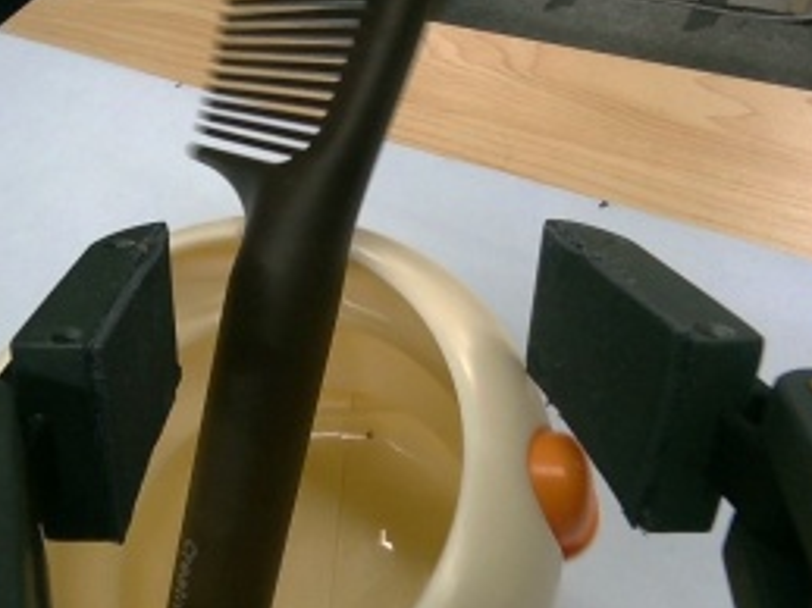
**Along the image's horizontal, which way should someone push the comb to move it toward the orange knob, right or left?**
right

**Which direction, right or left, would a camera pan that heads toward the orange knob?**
right

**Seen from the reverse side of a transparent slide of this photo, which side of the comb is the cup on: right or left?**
left

